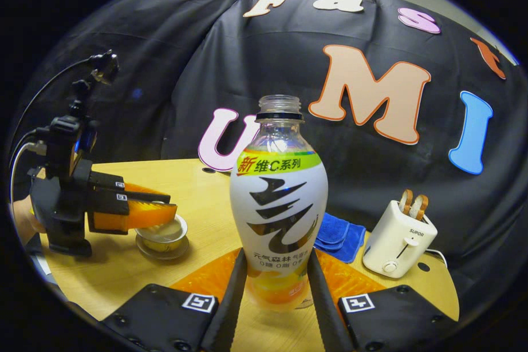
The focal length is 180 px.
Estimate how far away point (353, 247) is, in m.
0.388
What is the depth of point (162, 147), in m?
0.801
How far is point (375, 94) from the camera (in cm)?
46.2
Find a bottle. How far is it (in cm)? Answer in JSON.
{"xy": [278, 186], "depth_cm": 8.5}
